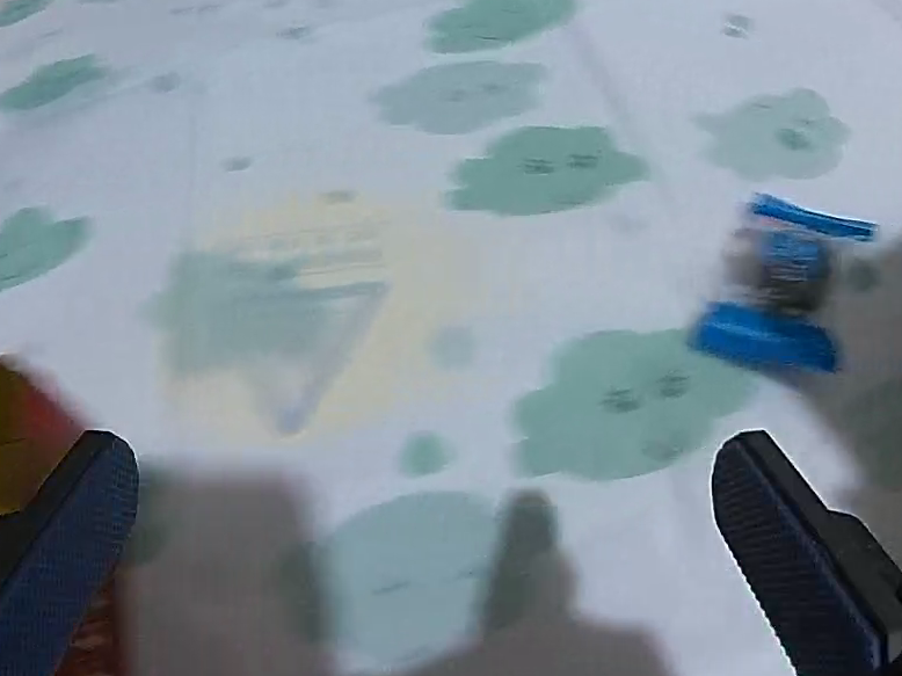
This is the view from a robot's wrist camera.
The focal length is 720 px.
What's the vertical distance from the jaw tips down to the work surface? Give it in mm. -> Roughly 57 millimetres
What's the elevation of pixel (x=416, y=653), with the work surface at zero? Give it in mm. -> Roughly 0 millimetres
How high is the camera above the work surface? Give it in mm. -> Roughly 178 millimetres
